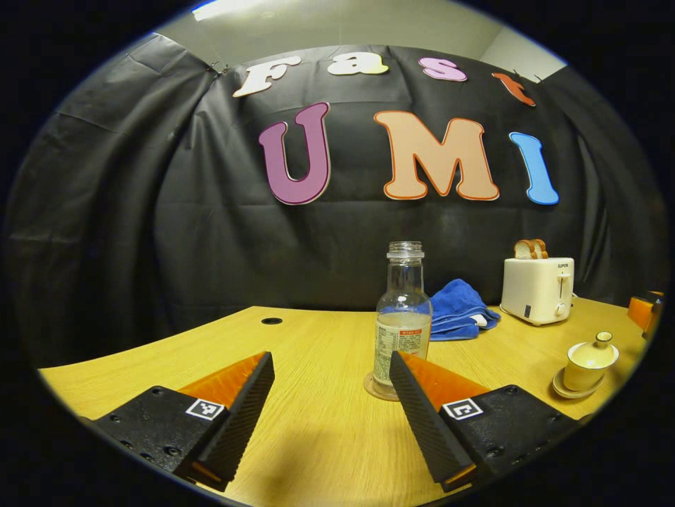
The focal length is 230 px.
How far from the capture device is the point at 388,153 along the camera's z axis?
1.817 feet

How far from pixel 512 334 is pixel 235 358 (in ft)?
1.733

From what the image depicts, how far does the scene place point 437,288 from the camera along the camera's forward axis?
55.9 centimetres

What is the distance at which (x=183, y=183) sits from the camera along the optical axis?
2.079 feet

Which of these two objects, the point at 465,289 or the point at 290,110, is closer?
the point at 465,289

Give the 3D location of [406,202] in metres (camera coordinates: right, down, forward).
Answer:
(0.179, -0.152, 0.557)

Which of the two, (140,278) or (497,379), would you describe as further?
(140,278)

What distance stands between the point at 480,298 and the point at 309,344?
0.483 meters

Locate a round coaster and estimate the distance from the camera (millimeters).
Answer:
(375, 389), 221 millimeters

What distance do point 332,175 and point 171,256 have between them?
62.7 centimetres

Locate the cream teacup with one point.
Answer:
[590,355]

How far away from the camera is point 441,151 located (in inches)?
20.37

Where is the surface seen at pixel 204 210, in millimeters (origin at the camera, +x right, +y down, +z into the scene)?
(-446, -166, 654)

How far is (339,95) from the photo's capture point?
1.894ft

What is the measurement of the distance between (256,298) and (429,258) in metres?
0.534

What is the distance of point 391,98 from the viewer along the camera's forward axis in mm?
540

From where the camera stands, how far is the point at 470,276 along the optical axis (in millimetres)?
540

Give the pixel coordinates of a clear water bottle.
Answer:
[403,317]

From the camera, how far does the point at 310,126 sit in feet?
1.951

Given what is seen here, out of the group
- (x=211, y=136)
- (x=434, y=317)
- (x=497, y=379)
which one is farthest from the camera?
(x=211, y=136)
